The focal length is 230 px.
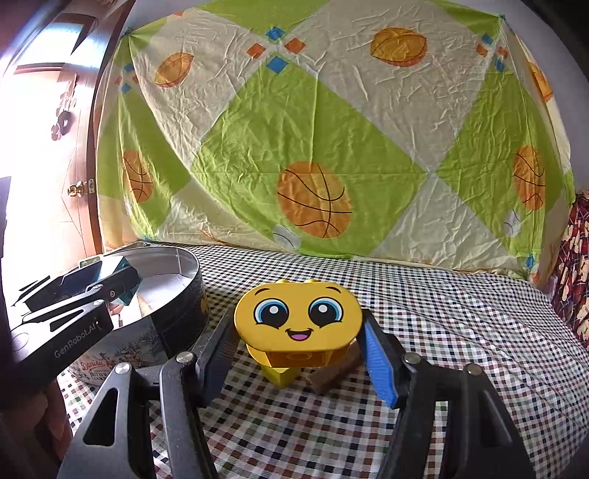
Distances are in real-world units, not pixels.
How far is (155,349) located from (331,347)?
0.589 ft

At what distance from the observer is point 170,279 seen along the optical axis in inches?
13.89

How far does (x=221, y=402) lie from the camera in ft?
0.527

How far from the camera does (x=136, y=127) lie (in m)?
0.458

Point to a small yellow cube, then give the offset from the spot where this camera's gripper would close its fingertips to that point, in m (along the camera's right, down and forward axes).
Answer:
[282,376], offset (-0.014, 0.071, 0.049)

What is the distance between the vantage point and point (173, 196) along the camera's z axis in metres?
0.521

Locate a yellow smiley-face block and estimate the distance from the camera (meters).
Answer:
[298, 319], 0.102 meters

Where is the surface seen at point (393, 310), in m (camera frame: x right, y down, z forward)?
(0.142, 0.083, 0.305)

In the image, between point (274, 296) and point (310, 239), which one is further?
point (310, 239)

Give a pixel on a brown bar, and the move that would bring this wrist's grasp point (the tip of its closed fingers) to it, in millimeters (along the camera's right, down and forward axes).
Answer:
(333, 374), offset (31, 70, 49)

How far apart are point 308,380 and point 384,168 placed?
1.266 ft

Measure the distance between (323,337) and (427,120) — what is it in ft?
1.519

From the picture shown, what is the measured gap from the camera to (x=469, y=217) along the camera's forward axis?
0.380m

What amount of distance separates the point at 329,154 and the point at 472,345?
0.403 meters

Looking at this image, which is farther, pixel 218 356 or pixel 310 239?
pixel 310 239

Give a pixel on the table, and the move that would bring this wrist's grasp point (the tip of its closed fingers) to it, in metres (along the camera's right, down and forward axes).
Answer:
(423, 313), offset (0.192, 0.054, 0.169)

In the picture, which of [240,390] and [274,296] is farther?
[240,390]

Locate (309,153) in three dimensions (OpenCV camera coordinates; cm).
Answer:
(2.5, -19.6, 41.3)

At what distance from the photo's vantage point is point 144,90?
0.410m

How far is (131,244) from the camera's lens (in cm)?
54.5

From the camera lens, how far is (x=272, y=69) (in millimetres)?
361
